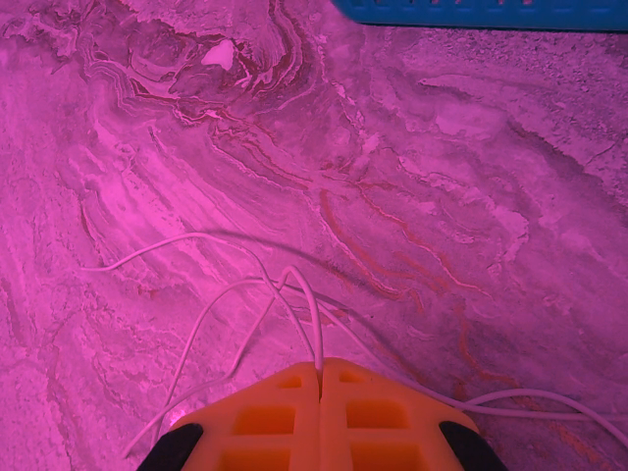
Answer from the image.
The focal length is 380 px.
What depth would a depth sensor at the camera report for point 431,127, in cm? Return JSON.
{"result_cm": 14.7}
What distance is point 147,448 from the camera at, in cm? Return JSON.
{"result_cm": 14.5}
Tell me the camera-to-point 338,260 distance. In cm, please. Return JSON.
{"result_cm": 14.3}
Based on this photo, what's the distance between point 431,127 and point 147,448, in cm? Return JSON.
{"result_cm": 16.4}
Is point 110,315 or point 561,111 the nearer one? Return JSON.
{"result": "point 561,111"}
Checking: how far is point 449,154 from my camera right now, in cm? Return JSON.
{"result_cm": 14.1}
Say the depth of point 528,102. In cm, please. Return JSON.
{"result_cm": 13.7}
